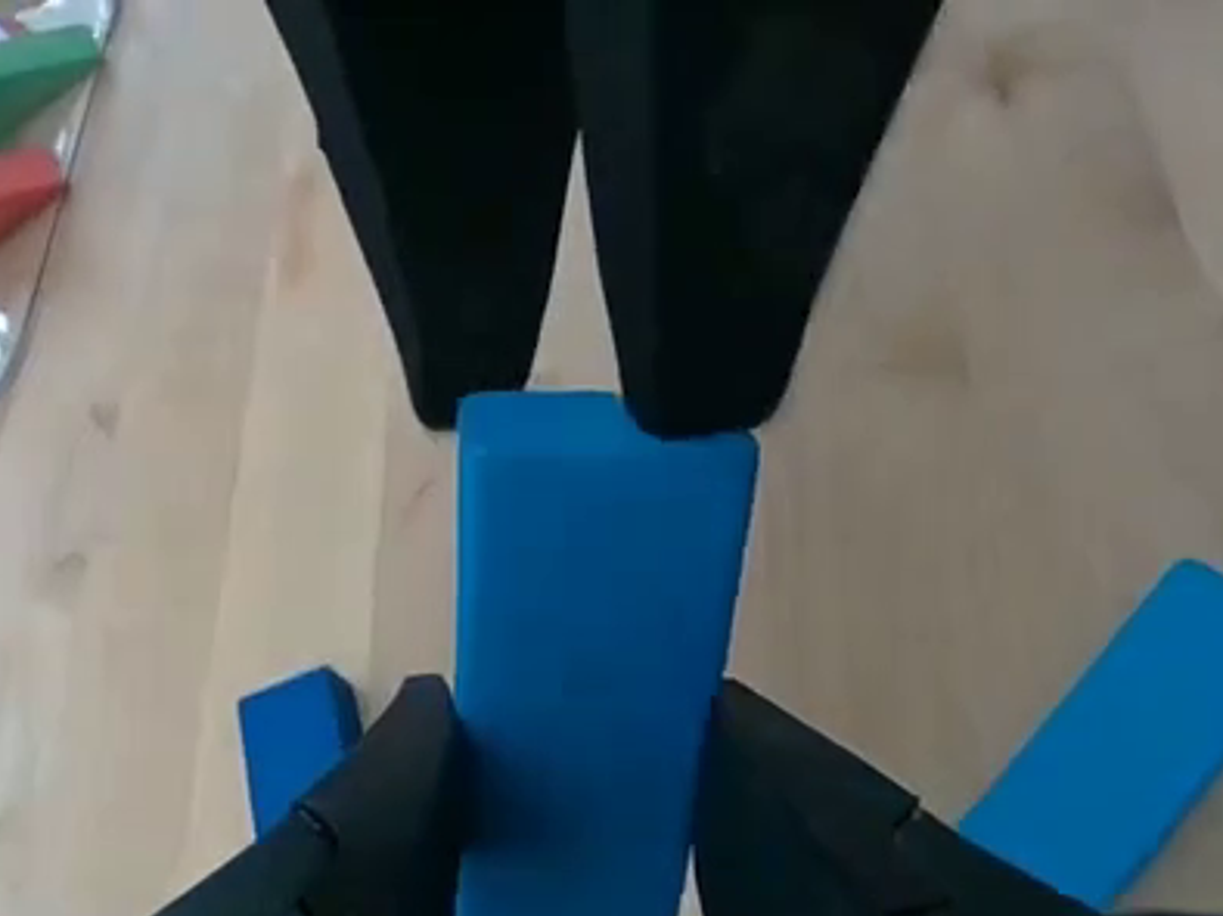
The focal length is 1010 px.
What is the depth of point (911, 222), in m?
0.241
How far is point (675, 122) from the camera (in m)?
0.068
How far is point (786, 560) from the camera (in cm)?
21.6
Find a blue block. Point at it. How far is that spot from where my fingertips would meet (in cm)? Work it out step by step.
Where the fingertips would meet: pixel (563, 746), depth ~ 11.0 cm
Blue block: pixel (603, 510), depth ~ 8.6 cm
Ahead = object depth - fingertip depth = 8.6 - 11.0 = -2.4 cm
Right of the fingertips ~ 0.1 cm
Down from the fingertips ~ -2.4 cm
Distance = sqrt(ahead**2 + right**2 + down**2) = sqrt((-2.4)**2 + 0.1**2 + (-2.4)**2) = 3.4 cm
